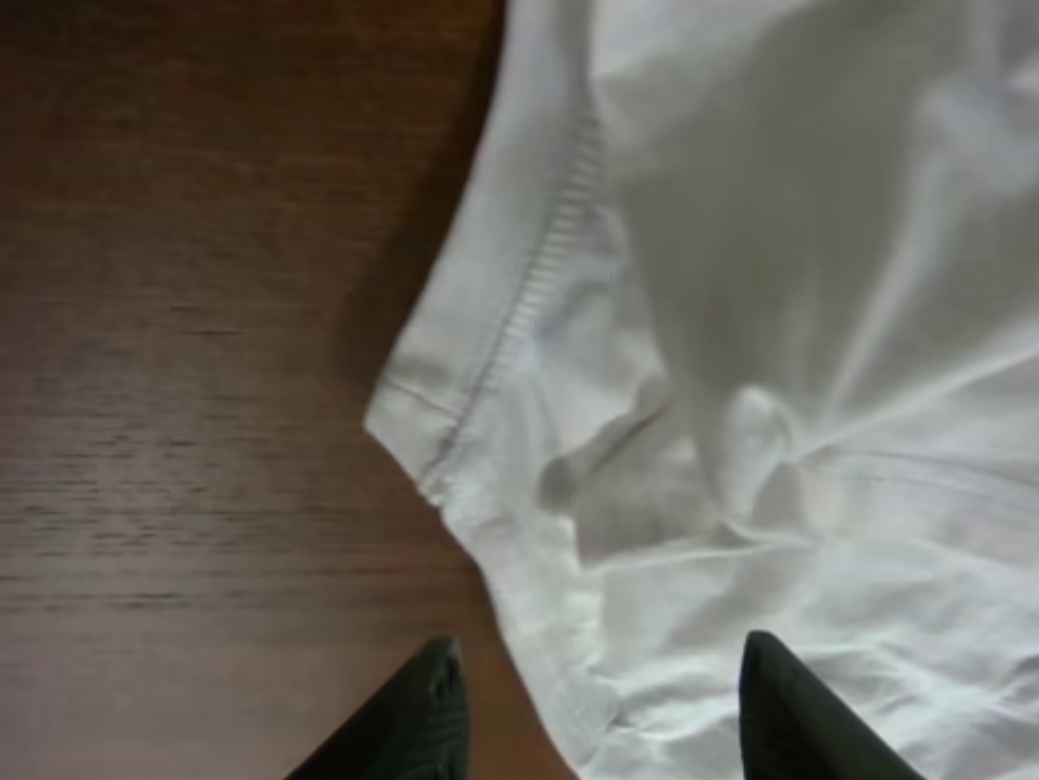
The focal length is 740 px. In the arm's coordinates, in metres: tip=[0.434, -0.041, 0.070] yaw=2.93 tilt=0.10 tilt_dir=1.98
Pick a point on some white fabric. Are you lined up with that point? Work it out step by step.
White fabric: pixel (862, 367)
Where the gripper would land: (585, 383)
Offset right in the picture ≈ 0.062 m
Offset up in the picture ≈ 0.002 m
Picture right, in the arm's axes = (cos(yaw), sin(yaw)) = (cos(2.93), sin(2.93)) = (-0.978, 0.210)
Picture up, in the arm's axes = (-sin(yaw), cos(yaw)) = (-0.210, -0.978)
Move = offset right · picture right + offset up · picture up = 0.062 · (-0.978, 0.210) + 0.002 · (-0.210, -0.978) = (-0.061, 0.011) m
New position = tip + move = (0.434, -0.041) + (-0.061, 0.011) = (0.373, -0.030) m
Distance to move = √((-0.061)² + 0.011²) = 0.062 m
Lined up (within 0.02 m)? 0.062 ≥ 0.02, so no
